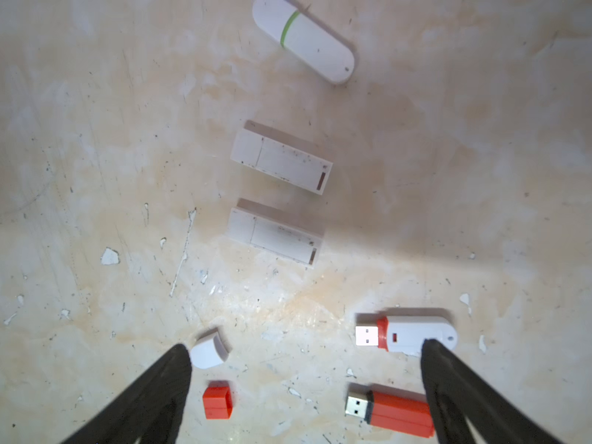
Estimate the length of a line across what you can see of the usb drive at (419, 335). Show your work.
Real size ≈ 5.6 cm
Endpoints: (355, 335), (457, 335)
Apparent size = 457 - 355 = 102 px
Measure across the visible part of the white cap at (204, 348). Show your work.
Real size ≈ 1.9 cm
Endpoints: (200, 338), (213, 366)
Apparent size = √((213 - 200)² + (366 - 338)²) = 31 px
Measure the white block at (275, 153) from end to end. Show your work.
Real size ≈ 5.6 cm
Endpoints: (235, 137), (329, 174)
Apparent size = √((329 - 235)² + (174 - 137)²) = 101 px
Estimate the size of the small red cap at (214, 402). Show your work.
Real size ≈ 1.9 cm
Endpoints: (203, 403), (232, 402)
Apparent size = √((232 - 203)² + (403 - 402)²) = 29 px
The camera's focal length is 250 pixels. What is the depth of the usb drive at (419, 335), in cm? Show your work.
Depth = focal length · real size / apparent size = 250 · 5.6 / 102 = 13.7 cm
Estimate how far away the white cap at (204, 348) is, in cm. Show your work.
Depth = focal length · real size / apparent size = 250 · 1.9 / 31 = 15.3 cm
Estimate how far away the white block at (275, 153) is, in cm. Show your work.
Depth = focal length · real size / apparent size = 250 · 5.6 / 101 = 13.9 cm
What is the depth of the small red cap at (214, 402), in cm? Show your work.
Depth = focal length · real size / apparent size = 250 · 1.9 / 29 = 16.4 cm
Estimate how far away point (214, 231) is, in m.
0.15
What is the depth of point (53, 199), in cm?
16.5
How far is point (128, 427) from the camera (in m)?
0.06
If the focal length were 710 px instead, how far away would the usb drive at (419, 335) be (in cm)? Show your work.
Depth = focal length · real size / apparent size = 710 · 5.6 / 102 = 39.0 cm
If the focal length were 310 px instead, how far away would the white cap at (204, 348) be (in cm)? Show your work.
Depth = focal length · real size / apparent size = 310 · 1.9 / 31 = 19.0 cm
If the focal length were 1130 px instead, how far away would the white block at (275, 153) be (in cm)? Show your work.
Depth = focal length · real size / apparent size = 1130 · 5.6 / 101 = 62.7 cm
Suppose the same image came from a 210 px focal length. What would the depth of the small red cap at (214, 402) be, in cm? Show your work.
Depth = focal length · real size / apparent size = 210 · 1.9 / 29 = 13.8 cm
